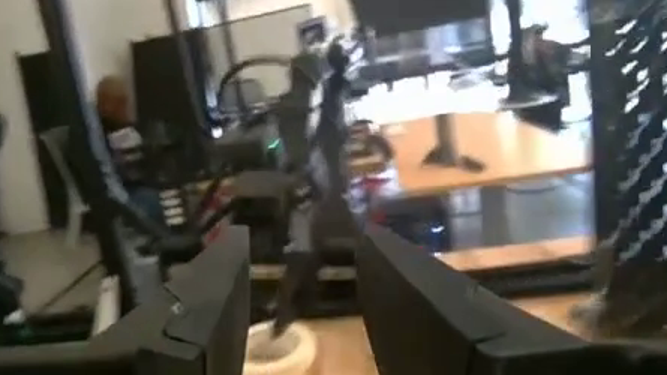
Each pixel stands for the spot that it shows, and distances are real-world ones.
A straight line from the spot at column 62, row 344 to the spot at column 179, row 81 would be 5 feet long.
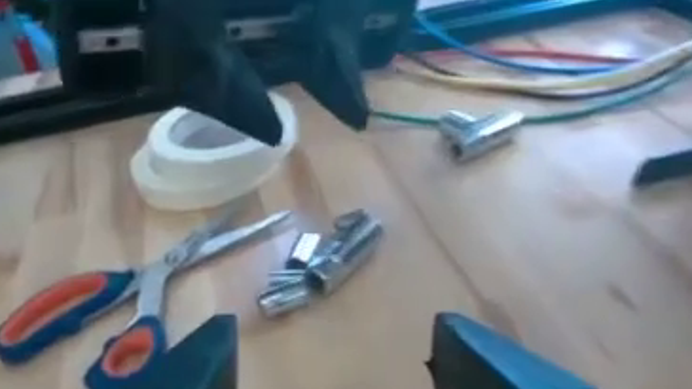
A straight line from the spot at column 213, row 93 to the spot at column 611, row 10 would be 2 feet long.
